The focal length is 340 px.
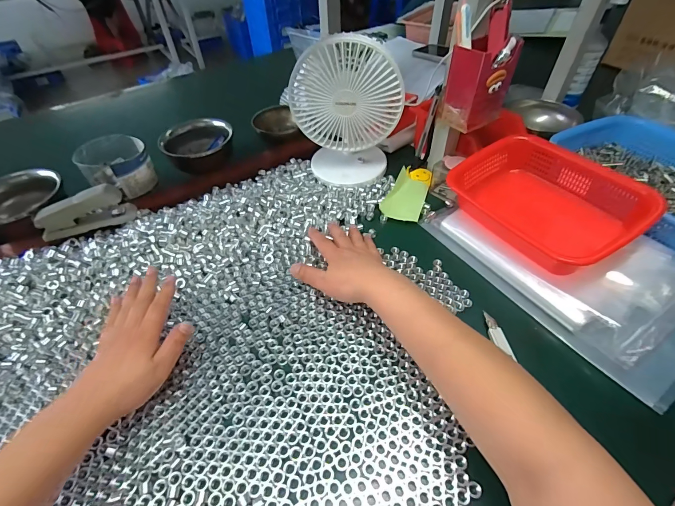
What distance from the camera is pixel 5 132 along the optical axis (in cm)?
76.0

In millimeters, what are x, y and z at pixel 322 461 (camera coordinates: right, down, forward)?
(-13, 189, 304)

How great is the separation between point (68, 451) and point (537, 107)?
2.707ft

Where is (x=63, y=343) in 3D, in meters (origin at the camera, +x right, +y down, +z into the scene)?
(-0.323, 0.107, 0.396)

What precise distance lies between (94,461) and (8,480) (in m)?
0.096

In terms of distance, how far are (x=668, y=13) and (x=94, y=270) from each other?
1.254 meters

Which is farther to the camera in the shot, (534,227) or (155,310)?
(534,227)

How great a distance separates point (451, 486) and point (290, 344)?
0.203 meters

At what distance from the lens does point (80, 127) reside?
82.5cm

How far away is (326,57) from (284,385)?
1.346ft

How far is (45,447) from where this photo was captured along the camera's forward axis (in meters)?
0.250

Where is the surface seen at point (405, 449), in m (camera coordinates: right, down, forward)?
(0.062, 0.180, 0.307)

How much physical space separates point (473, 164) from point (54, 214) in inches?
23.76

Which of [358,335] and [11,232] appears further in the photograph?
[11,232]

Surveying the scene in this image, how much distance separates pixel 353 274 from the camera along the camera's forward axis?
369mm

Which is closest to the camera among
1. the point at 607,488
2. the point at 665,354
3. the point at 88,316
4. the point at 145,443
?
the point at 607,488

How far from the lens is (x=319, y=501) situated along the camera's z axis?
28.5 centimetres

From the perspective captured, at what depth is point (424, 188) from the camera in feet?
1.767

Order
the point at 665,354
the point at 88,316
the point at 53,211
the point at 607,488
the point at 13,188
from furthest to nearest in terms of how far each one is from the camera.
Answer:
the point at 13,188, the point at 53,211, the point at 88,316, the point at 665,354, the point at 607,488

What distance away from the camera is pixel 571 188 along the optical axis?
46.1cm

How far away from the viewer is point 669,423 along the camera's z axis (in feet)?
1.026

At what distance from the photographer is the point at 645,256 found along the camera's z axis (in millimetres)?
392
